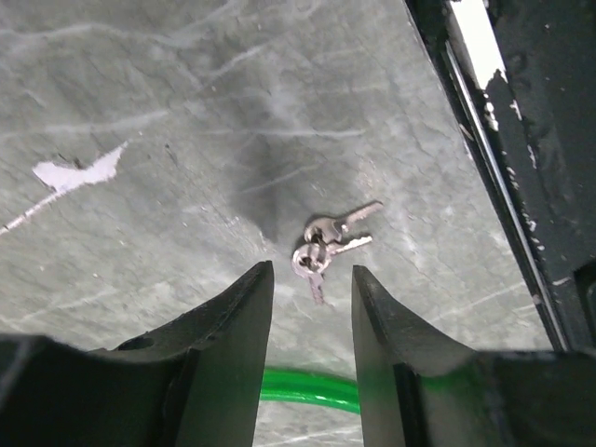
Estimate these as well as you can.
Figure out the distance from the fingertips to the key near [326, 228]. About 0.8in from the key near [326, 228].
